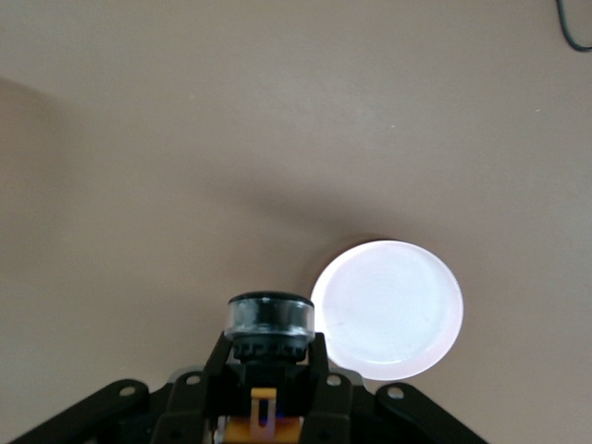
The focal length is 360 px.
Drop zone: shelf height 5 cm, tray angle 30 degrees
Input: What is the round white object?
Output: A shallow white dish or plate
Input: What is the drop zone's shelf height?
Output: 5 cm
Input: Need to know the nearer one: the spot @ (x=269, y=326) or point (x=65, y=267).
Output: The spot @ (x=269, y=326).
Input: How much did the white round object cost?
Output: I can't tell its price from the photo.
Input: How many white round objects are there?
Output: Just one
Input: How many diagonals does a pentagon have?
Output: A pentagon has five diagonals.
